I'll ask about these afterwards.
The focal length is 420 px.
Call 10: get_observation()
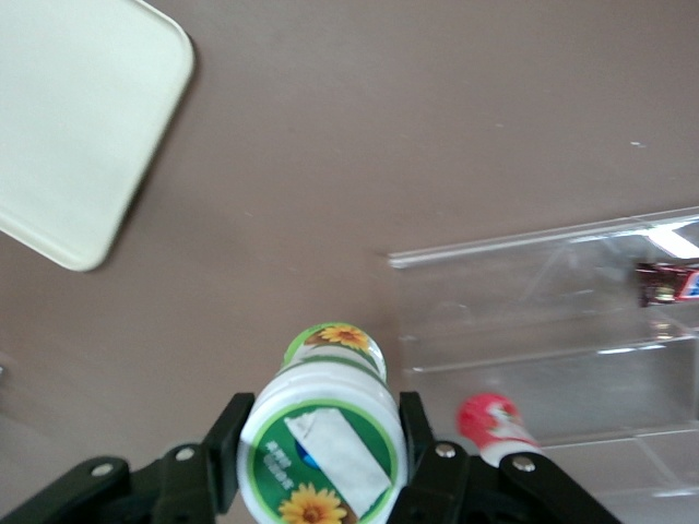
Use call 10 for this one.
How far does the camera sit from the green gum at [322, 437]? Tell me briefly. Roughly 13 centimetres.
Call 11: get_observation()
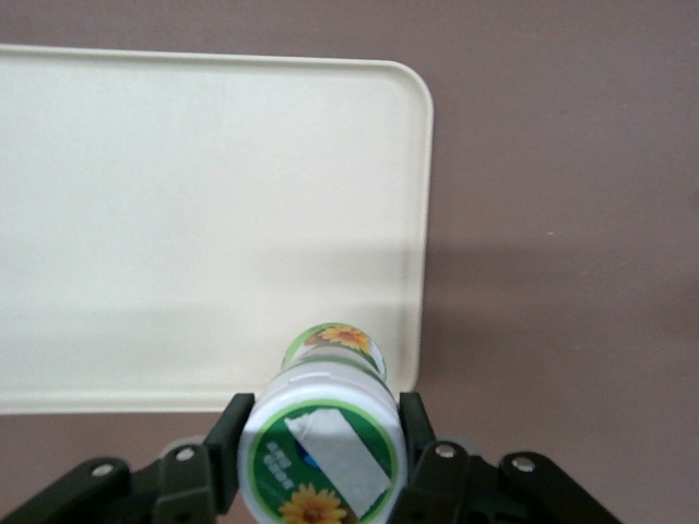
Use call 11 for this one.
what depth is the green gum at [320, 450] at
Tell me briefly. Close to 13 centimetres.
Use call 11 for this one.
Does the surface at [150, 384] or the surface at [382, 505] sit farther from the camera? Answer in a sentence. My answer is the surface at [150, 384].
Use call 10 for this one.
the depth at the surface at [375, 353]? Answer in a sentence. That's 20 centimetres.
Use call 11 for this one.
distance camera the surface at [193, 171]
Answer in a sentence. It's roughly 31 centimetres from the lens.
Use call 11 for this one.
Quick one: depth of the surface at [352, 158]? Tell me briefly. Maybe 31 centimetres.
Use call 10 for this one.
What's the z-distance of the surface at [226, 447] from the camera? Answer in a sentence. It's 12 centimetres away.
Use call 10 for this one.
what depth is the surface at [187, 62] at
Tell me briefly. Looks like 38 centimetres.
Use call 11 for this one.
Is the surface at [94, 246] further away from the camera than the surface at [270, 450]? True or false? True.
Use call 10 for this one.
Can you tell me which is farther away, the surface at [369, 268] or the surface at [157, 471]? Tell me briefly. Looks like the surface at [369, 268].
